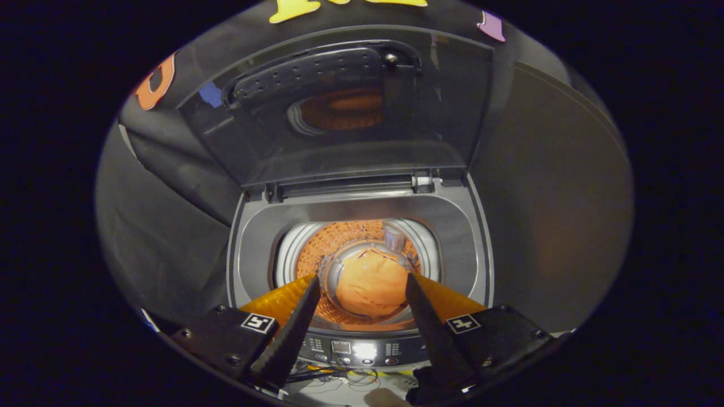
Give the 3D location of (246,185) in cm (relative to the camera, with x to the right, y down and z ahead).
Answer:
(-18.6, -3.6, 23.6)

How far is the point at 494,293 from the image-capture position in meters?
0.153

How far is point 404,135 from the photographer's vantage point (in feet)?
0.585

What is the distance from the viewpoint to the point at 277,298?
3.84 inches

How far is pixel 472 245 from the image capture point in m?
0.177

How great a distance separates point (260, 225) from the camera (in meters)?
0.234

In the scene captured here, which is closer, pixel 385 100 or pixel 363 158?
pixel 385 100

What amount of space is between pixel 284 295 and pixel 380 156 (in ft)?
0.617

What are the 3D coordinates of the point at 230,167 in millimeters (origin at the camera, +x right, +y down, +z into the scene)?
(-197, -63, 201)

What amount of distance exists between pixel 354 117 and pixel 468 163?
15.5 cm

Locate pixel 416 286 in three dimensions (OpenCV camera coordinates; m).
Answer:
(0.039, 0.074, 0.128)

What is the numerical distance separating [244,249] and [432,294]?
24.2 centimetres

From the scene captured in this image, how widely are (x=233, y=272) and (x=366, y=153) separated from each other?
256 millimetres

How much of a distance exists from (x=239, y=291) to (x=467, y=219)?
1.020 ft

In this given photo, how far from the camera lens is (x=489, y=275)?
0.154m

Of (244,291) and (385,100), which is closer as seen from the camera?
(385,100)

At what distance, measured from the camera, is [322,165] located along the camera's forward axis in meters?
0.218

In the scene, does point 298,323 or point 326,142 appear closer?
point 298,323

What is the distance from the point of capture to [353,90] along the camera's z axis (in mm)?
130

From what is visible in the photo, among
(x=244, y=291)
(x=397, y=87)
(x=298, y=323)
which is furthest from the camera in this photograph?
(x=244, y=291)

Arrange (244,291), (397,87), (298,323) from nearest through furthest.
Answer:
(298,323) < (397,87) < (244,291)

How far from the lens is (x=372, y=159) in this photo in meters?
0.211

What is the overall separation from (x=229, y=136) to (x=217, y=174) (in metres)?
0.683
